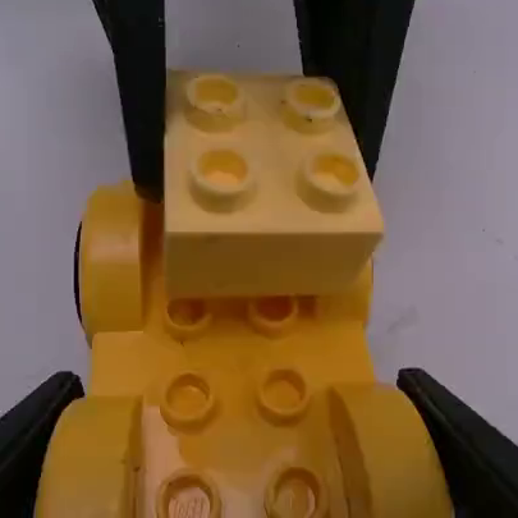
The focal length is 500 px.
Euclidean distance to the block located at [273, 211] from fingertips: 0.04 m
